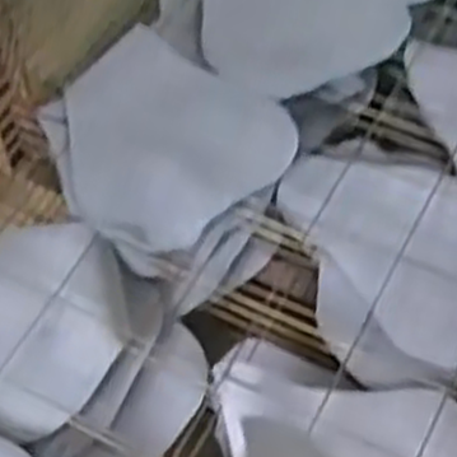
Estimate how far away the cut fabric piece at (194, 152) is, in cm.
109.3
